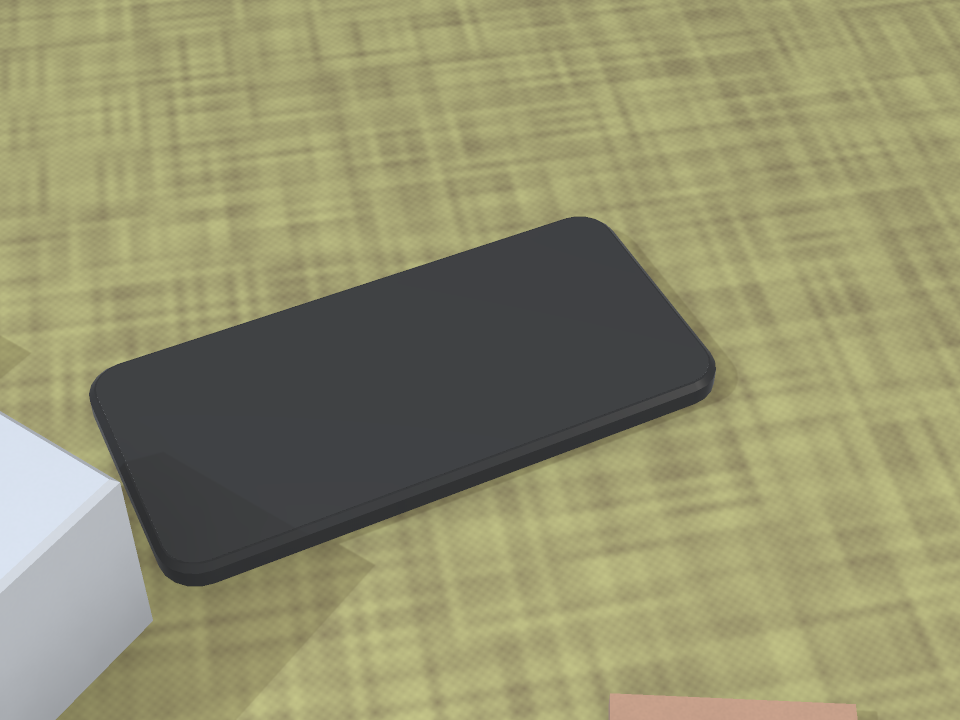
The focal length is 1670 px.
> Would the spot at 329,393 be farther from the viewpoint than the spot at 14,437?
Yes.
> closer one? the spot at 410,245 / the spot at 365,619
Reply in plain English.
Between the spot at 410,245 and the spot at 365,619, the one more in the foreground is the spot at 365,619.
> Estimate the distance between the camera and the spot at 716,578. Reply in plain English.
In this image, the depth of the spot at 716,578 is roughly 39.2 centimeters.
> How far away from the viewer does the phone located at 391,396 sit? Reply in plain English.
The image puts the phone located at 391,396 at a depth of 42.0 centimeters.
